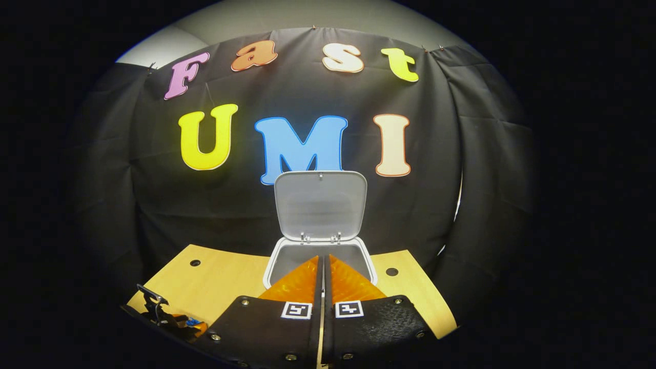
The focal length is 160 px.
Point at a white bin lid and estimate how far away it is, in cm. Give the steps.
Position in the image: (320, 196)
Edges: (276, 206), (364, 206)
Apparent span = 364 - 276 = 88 px
Real span: about 19.7 cm
Depth = focal length * real span / apparent span = 160 * 19.7 / 88 = 35.8 cm
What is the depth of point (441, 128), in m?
0.605
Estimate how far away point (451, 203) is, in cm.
67.5
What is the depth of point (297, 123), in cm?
55.9
